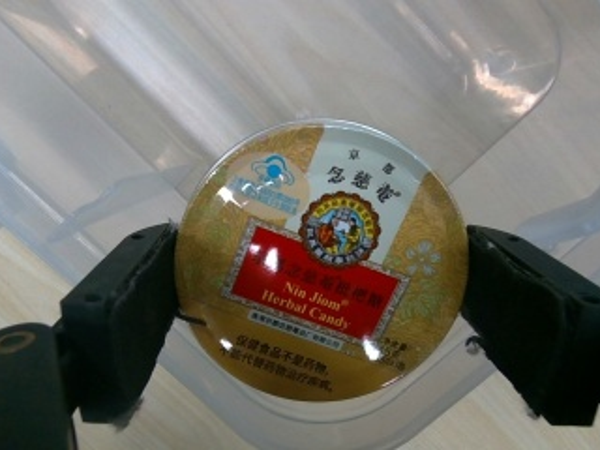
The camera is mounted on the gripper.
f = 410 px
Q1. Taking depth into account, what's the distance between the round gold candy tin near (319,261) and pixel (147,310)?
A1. It comes to 3.6 centimeters.

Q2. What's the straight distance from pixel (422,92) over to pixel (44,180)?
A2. ~18.3 centimeters

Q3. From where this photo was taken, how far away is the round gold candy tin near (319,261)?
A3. It's 8.8 centimeters away.

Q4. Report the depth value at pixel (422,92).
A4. Around 18.8 centimeters.

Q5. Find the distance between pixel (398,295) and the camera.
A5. That's 9.1 centimeters.

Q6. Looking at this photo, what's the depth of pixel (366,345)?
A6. Approximately 9.3 centimeters.

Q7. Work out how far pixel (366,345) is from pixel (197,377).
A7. approx 14.8 centimeters

